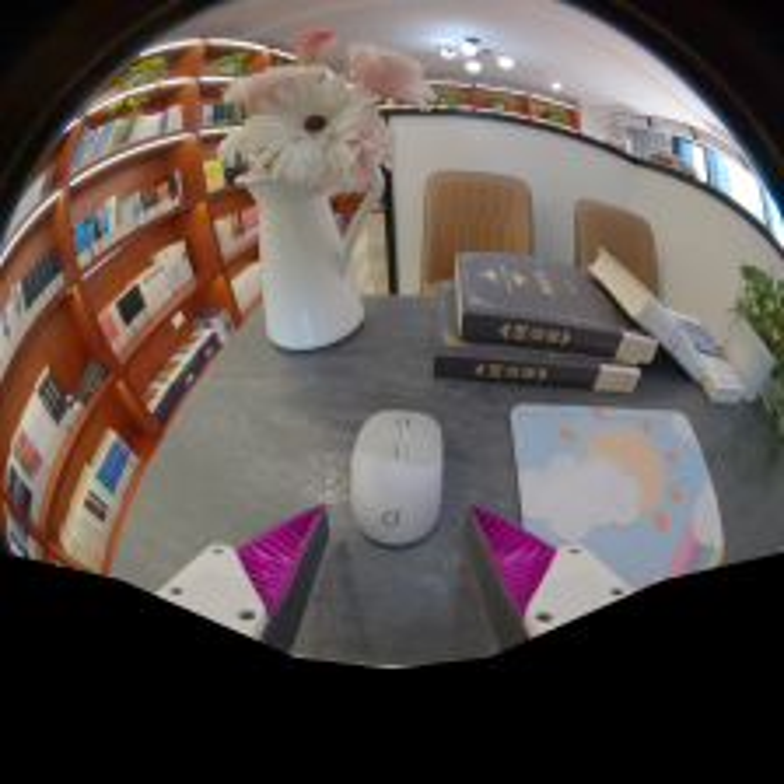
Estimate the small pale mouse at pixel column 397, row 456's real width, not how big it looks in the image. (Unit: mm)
Around 57 mm, I'd say.

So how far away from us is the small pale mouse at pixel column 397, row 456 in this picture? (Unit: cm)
Somewhere near 19.6 cm.

